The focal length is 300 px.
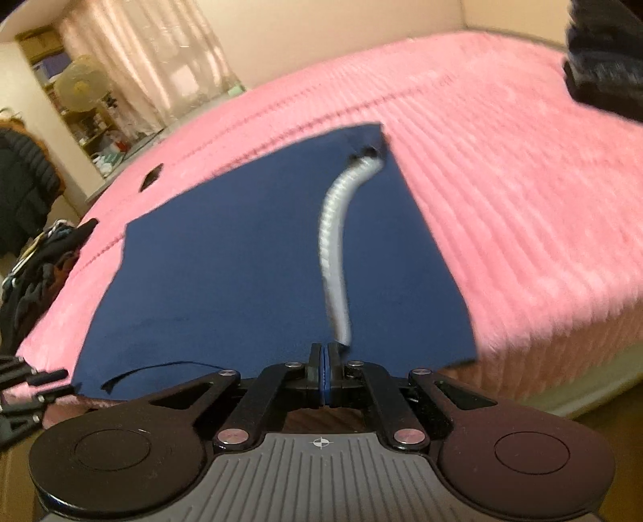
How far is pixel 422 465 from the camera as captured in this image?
0.05 m

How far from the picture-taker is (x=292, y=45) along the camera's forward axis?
1.11m

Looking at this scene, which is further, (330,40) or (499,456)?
(330,40)

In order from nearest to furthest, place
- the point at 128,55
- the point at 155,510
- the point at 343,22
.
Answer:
the point at 155,510, the point at 343,22, the point at 128,55

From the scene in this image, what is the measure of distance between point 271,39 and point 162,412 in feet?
5.15

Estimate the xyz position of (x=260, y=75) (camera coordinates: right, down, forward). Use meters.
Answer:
(-0.314, -1.015, 1.237)

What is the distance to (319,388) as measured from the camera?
0.09 m

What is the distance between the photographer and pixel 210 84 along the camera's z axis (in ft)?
5.89

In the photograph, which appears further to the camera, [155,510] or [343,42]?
[343,42]

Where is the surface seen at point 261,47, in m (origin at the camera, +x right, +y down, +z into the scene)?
(-0.299, -1.118, 1.118)

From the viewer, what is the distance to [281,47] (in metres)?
1.11

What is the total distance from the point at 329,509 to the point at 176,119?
101.78 inches

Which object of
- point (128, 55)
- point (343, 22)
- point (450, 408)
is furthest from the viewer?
point (128, 55)

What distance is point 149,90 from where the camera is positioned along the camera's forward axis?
1.71m

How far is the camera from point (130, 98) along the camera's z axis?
1.67 meters

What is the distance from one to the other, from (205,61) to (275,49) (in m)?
0.96

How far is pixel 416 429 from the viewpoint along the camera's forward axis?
0.06 m

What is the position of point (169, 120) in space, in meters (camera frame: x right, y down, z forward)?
(-1.222, -1.256, 1.926)

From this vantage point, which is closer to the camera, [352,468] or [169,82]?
[352,468]

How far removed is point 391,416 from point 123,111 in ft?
8.77

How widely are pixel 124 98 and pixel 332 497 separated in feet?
8.66

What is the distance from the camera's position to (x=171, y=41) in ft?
4.85
